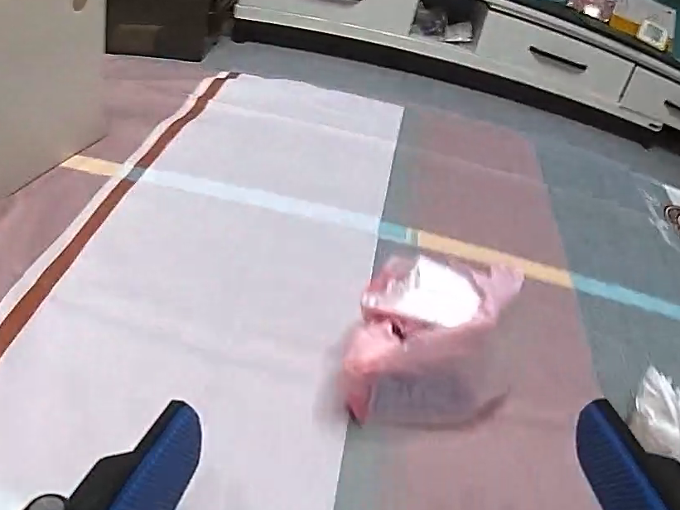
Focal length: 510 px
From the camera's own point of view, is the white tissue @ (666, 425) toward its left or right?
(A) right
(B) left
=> (A)
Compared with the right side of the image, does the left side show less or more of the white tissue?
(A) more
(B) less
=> (B)
